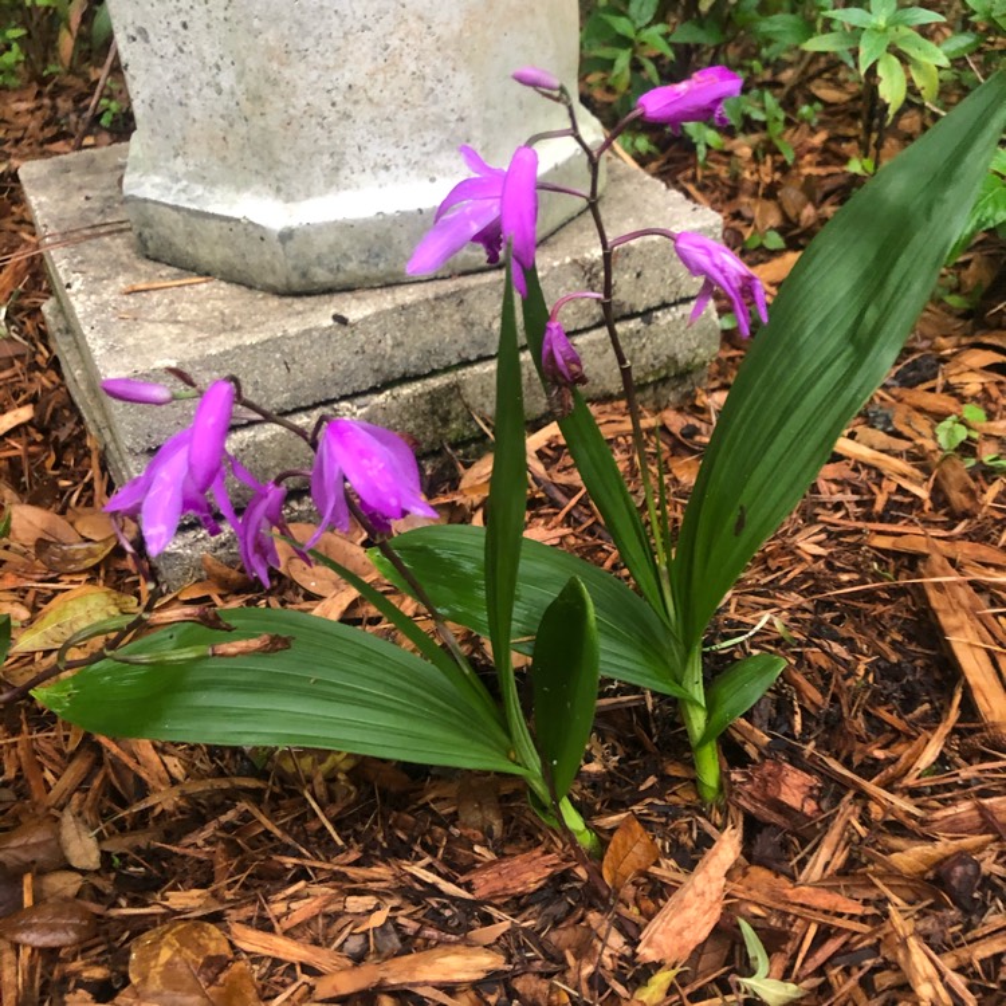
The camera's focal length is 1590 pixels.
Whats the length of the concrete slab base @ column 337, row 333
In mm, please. 419mm
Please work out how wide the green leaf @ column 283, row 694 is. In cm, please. 6cm
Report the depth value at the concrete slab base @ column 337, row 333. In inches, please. 38in
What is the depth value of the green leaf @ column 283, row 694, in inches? 29in
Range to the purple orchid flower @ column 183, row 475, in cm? 64cm
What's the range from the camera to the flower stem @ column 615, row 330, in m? 0.73m
